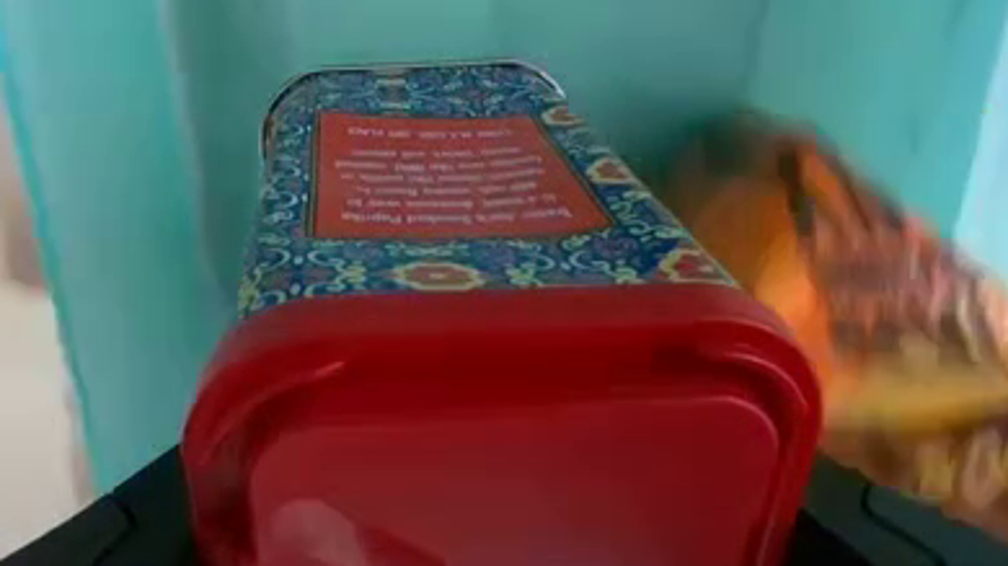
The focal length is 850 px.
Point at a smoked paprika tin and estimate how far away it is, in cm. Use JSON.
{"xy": [510, 409], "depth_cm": 6.1}
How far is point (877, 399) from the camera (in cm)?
11.3
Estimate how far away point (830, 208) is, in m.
0.133
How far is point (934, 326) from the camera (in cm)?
11.9
